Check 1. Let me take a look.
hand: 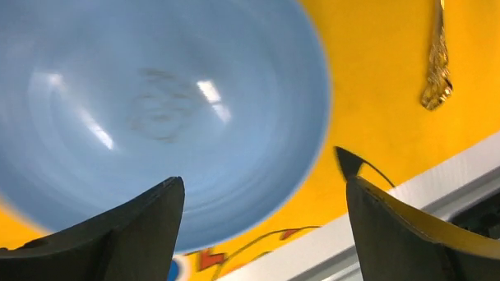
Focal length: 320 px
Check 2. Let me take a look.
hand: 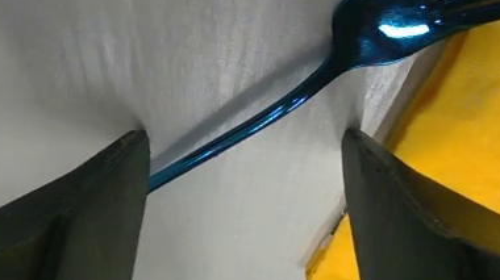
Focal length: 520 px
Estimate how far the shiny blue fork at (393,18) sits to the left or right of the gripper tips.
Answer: right: 3.1 centimeters
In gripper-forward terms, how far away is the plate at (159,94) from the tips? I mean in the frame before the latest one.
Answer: about 6.1 centimeters
